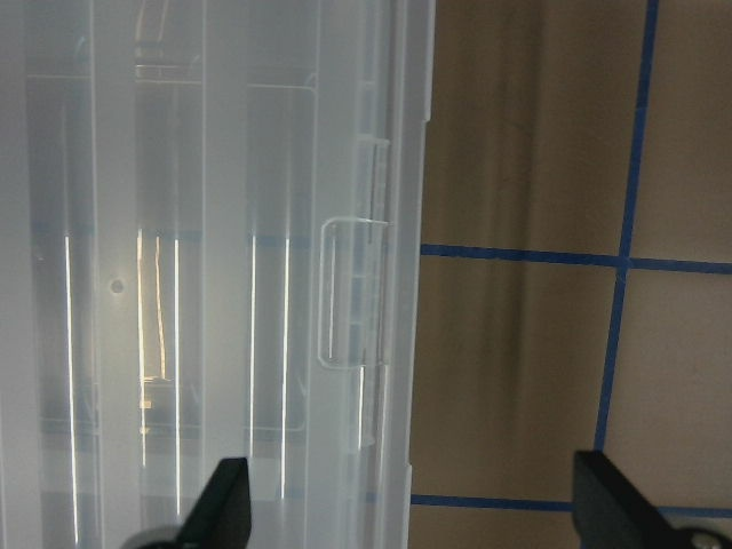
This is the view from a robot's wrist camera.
> Judging from the image, how far is the spot at pixel (647,337) from the spot at pixel (634,446)?
1. 10.7 centimetres 2. 6.3 centimetres 3. 3.7 centimetres
1.
> The spot at pixel (452,74): more than 70 centimetres from the lens or not?
1. Yes 2. No
2.
> How far is the spot at pixel (705,382) from where the picture was taken?
1. 23.7 centimetres 2. 49.7 centimetres
2.
> Roughly how far is the spot at pixel (705,382) from the spot at pixel (452,74) in the actual scene?
1. 53.7 centimetres 2. 36.9 centimetres
2.
> Tell me how far into the scene the spot at pixel (647,136) sits, measured from the camera.
1. 9.9 centimetres 2. 46.4 centimetres 3. 100.5 centimetres 4. 21.5 centimetres
2.
> Quick one: depth of the spot at pixel (647,337)?
1. 14.3 centimetres 2. 49.0 centimetres 3. 90.8 centimetres 4. 26.5 centimetres
2.
> camera to the spot at pixel (634,446) distance pls
1. 16.4 centimetres 2. 88.9 centimetres 3. 28.8 centimetres 4. 50.6 centimetres
4.
